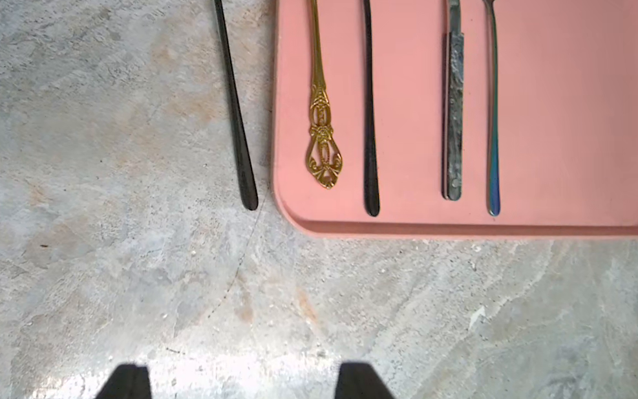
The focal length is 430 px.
Q: the point at [39, 128] vs the point at [177, 182], which is further away
Reply in plain English.
A: I'd go with the point at [177, 182].
Q: Out of the point at [97, 184] and the point at [618, 389], which is closer in? Reply in plain English.
A: That would be the point at [97, 184].
Q: Range to the point at [631, 302]? Reply in plain English.
A: Looks like 44.5 cm.
